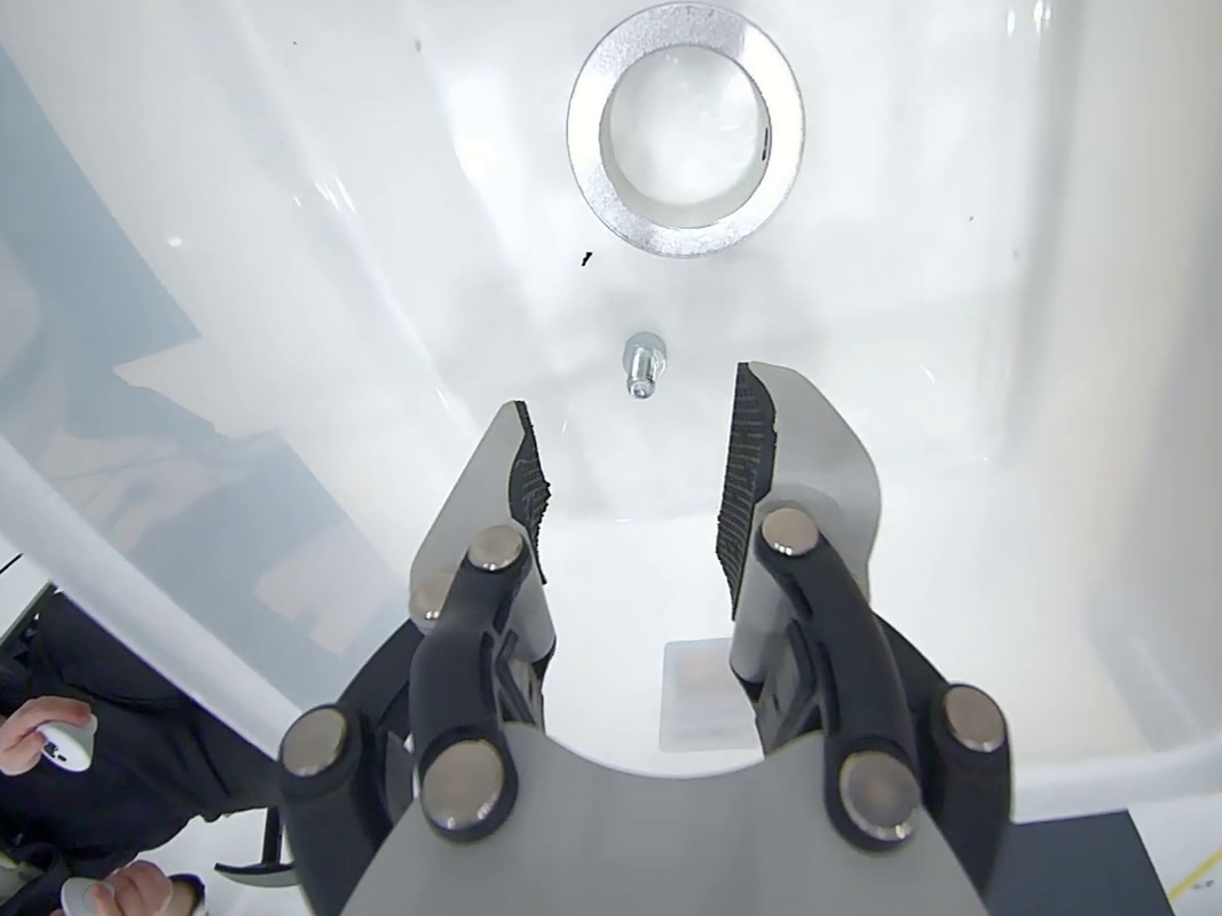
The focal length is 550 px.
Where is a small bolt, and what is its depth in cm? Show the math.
Location: (639, 364)
Endpoints: (644, 332), (644, 399)
Span in pixels = 399 - 332 = 67 px
Real span ~ 2.0 cm
Depth = focal length * real span / span in pixels = 550 * 2.0 / 67 = 16.4 cm
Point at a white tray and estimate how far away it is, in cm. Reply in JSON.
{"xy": [1177, 286], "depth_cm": 14.2}
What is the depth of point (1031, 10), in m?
0.109
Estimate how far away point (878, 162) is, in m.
0.128
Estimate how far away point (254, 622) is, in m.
0.106
